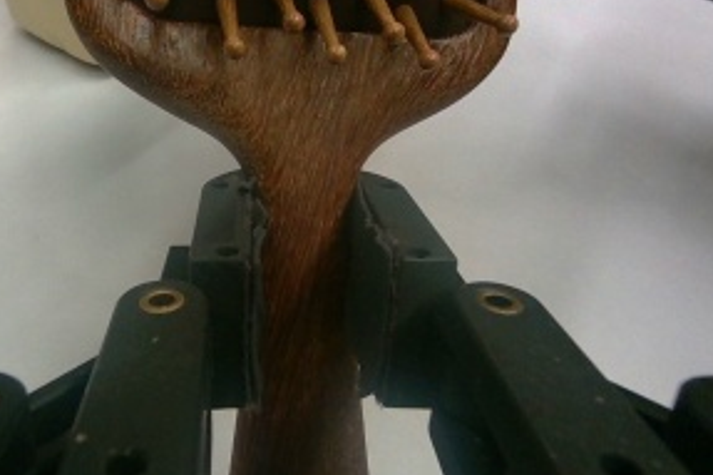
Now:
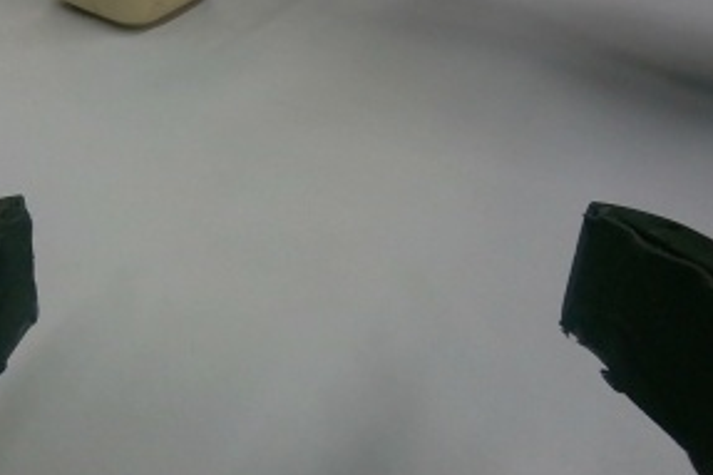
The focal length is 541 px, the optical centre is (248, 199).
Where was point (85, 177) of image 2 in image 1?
[26, 283]
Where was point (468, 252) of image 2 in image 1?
hidden
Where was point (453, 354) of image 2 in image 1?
out of view
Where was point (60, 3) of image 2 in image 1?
[22, 32]
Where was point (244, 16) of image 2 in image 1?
hidden
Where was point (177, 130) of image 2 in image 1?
[142, 217]
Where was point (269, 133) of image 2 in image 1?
hidden
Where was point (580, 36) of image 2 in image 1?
[605, 99]
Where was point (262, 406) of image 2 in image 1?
out of view
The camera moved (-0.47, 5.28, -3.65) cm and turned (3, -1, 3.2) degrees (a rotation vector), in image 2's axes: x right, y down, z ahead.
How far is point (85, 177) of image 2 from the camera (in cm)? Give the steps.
In image 1: (26, 283)
Lens distortion: small
Without the rotation = (26, 283) rotated by (-3, 1, -3.2) degrees = (41, 324)
Parallax in y = 324 - 177 = 147 px
Pixels from centre = 324 - 199 = 125 px
Depth = (focal length * move down - pixels from centre * move ahead) / parallax = (541 * 5.28 - 125 * (-3.65)) / 147 = (2856.48 - (-456.25)) / 147 = 3312.73 / 147 = 22.5 cm
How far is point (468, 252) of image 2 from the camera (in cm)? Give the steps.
In image 1: hidden, so can't triangulate
Depth by eye ~ 20.9 cm
